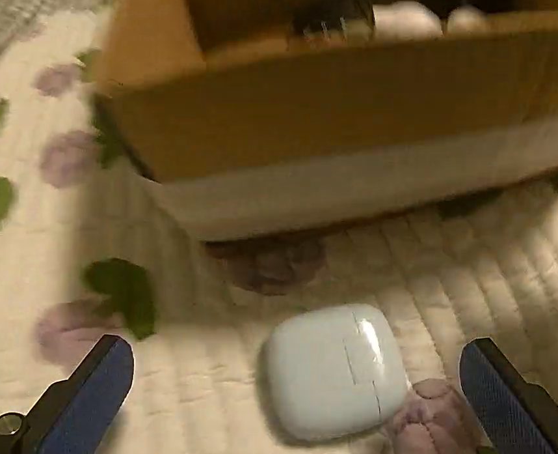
The distance between the lens and the spot at pixel (56,139) is 22.4 cm.
The spot at pixel (4,428) appears at a camera distance of 6.3 cm.
The estimated distance from the spot at pixel (387,325) to the spot at pixel (429,266) is 4.0 cm.
In camera coordinates, the spot at pixel (73,191) has a depth of 20.3 cm.
Seen from the camera, the spot at pixel (281,101) lies at a depth of 10.4 cm.
From the viewpoint of this photo, the spot at pixel (432,81) is 10.2 cm away.
Seen from the camera, the spot at pixel (387,325) lies at a depth of 14.7 cm.
